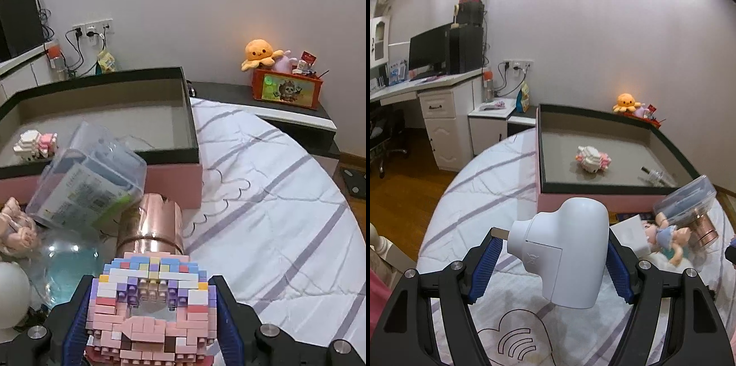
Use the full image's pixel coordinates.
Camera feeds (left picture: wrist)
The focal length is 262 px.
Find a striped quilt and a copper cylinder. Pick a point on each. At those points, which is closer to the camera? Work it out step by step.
Striped quilt: pixel (274, 223), depth ≈ 20.1 cm
Copper cylinder: pixel (151, 228), depth ≈ 16.6 cm
Comparison: 16.6 < 20.1
Closer to the camera: copper cylinder
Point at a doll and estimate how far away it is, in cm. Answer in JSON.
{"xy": [13, 228], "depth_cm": 16.5}
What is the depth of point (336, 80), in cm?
100.1
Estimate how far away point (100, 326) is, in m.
0.089
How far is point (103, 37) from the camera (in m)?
1.163
